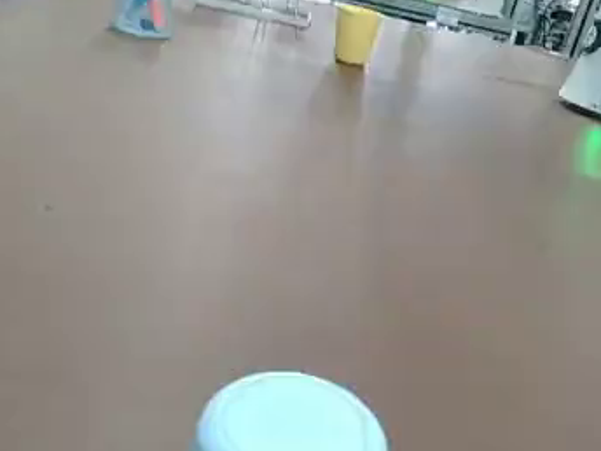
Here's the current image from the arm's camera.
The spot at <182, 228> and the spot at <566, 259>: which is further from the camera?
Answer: the spot at <566, 259>
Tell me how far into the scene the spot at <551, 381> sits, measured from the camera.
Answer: 391 mm
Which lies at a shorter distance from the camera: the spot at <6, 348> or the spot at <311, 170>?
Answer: the spot at <6, 348>
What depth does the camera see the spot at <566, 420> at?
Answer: 359 mm
